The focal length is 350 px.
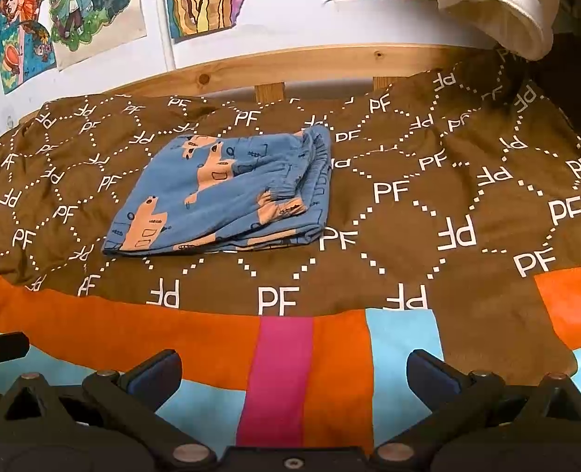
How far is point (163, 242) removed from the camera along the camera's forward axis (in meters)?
0.305

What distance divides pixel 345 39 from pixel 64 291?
560 millimetres

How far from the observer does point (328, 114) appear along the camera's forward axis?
1.595 ft

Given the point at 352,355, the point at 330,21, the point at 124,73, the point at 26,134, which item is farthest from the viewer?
the point at 124,73

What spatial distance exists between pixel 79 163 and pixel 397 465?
52.5 centimetres

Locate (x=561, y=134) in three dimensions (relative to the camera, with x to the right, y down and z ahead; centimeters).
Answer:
(26.7, -10.9, 25.7)

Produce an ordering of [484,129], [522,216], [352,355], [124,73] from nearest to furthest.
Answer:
[352,355], [522,216], [484,129], [124,73]

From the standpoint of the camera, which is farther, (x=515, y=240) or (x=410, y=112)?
(x=410, y=112)

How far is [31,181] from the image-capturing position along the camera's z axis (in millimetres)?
385

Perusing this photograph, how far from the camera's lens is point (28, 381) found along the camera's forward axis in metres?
0.064

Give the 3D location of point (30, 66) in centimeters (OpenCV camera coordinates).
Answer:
(-64.7, -44.6, 61.3)

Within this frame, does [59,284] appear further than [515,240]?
Yes

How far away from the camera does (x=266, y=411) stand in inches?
7.31

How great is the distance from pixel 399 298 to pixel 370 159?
168 millimetres

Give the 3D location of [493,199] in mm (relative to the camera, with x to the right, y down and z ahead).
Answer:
(167, -33, 253)

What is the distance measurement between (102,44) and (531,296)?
0.819 meters

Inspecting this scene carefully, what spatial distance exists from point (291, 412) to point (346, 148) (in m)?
0.311

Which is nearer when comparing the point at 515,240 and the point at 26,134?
the point at 515,240

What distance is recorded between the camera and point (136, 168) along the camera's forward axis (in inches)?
17.44

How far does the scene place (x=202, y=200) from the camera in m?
0.326

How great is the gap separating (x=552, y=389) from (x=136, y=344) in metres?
0.283

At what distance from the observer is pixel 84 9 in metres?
0.537

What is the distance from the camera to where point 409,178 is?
0.310m
